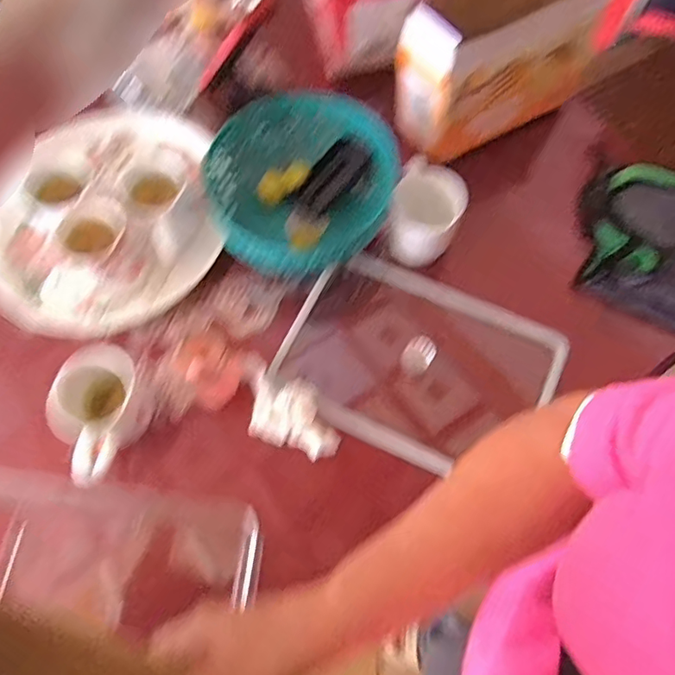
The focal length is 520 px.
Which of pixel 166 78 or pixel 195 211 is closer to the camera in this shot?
pixel 195 211

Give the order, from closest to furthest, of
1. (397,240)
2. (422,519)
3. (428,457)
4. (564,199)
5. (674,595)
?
1. (674,595)
2. (422,519)
3. (428,457)
4. (397,240)
5. (564,199)

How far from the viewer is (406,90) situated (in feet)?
2.062

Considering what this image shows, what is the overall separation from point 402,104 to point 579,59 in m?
0.223

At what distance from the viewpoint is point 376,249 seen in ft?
2.061

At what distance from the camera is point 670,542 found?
221mm

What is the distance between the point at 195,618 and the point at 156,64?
73.2 cm

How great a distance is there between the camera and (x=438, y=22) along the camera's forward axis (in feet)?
1.811

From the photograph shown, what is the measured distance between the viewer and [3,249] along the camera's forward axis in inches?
25.51

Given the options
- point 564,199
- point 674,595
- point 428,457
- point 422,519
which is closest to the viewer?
point 674,595

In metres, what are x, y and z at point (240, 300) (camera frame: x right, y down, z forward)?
(-0.116, -0.044, 0.616)

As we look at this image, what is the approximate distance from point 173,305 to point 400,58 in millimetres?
403

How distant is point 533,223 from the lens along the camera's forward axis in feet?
2.440

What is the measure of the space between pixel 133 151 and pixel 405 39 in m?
0.387

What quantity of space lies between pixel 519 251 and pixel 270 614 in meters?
0.616

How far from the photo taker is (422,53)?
584 mm

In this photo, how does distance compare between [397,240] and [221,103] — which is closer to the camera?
[397,240]

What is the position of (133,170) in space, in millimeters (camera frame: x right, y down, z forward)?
(-234, -191, 593)

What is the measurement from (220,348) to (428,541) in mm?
283

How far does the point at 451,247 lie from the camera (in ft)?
2.493

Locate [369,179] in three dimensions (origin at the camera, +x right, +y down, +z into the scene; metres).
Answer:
(0.038, -0.190, 0.624)

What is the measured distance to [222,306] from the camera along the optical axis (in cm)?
61.4

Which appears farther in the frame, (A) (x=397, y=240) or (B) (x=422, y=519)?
(A) (x=397, y=240)
